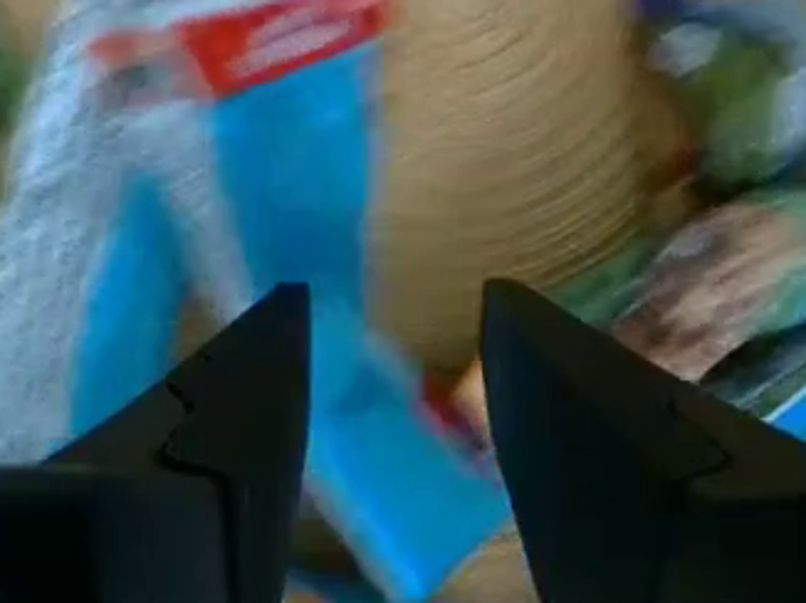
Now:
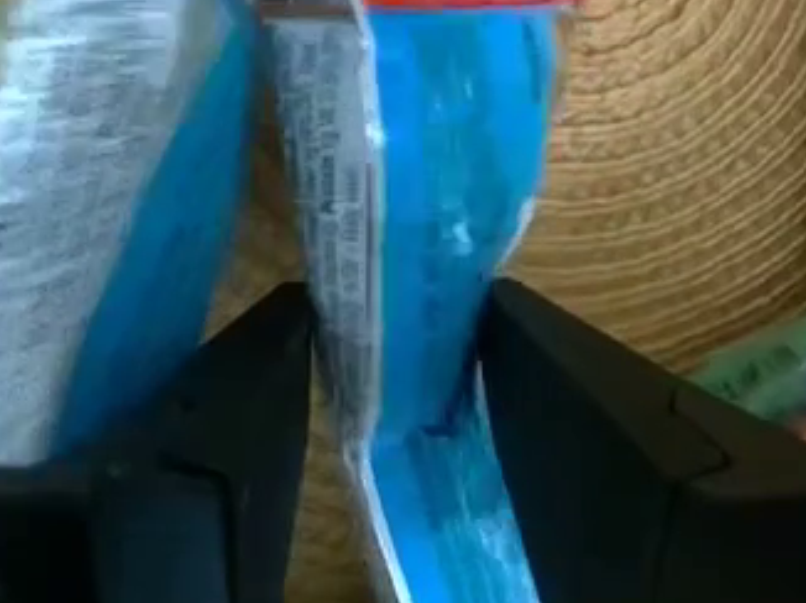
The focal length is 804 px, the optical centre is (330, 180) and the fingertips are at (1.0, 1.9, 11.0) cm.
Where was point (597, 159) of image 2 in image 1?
[473, 147]
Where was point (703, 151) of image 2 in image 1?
[551, 136]
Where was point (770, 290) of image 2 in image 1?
[606, 237]
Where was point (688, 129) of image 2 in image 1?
[538, 121]
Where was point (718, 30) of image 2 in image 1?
[554, 45]
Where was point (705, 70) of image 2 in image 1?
[548, 75]
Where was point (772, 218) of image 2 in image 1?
[602, 181]
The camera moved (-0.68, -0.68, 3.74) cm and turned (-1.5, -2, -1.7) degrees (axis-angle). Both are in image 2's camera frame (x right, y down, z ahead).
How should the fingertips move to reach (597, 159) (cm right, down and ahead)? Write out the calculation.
Same point in image 1: (473, 147)
Lens distortion: small
With the camera's turn undone = (473, 147) rotated by (1.5, 2, 1.7) degrees = (504, 130)
Shift in x = 504 - 597 = -93 px
Pixels from centre = 504 - 330 = 174 px
Depth = (focal length × move right - pixels from centre × move ahead) / shift = (804 × (-0.68) - 174 × 3.74) / (-93) = (-546.72 - 650.76) / (-93) = -1197.48 / (-93) = 12.9 cm
Right of the camera = (x - centre x) × depth / focal length = (597 - 330) × 12.9 / 804 = 4.3 cm
Down from the camera = (y - centre y) × depth / focal length = (159 - 180) × 12.9 / 804 = -0.3 cm
Offset = (right, down, depth) - fingertips = (4.3, -0.3, 12.9) - (1.0, 1.9, 11.0) = (3.3, -2.2, 1.9) cm
Between the fingers? no
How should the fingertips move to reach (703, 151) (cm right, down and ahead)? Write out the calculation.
Same point in image 1: (551, 136)
Lens distortion: small
With the camera's turn undone = (551, 136) rotated by (1.5, 2, 1.7) degrees = (583, 121)
Shift in x = 583 - 703 = -120 px
Pixels from centre = 583 - 330 = 253 px
Depth = (focal length × move right - pixels from centre × move ahead) / shift = (804 × (-0.68) - 253 × 3.74) / (-120) = (-546.72 - 946.22) / (-120) = -1492.94 / (-120) = 12.4 cm
Right of the camera = (x - centre x) × depth / focal length = (703 - 330) × 12.4 / 804 = 5.8 cm
Down from the camera = (y - centre y) × depth / focal length = (151 - 180) × 12.4 / 804 = -0.4 cm
Offset = (right, down, depth) - fingertips = (5.8, -0.4, 12.4) - (1.0, 1.9, 11.0) = (4.8, -2.3, 1.4) cm
Between the fingers? no
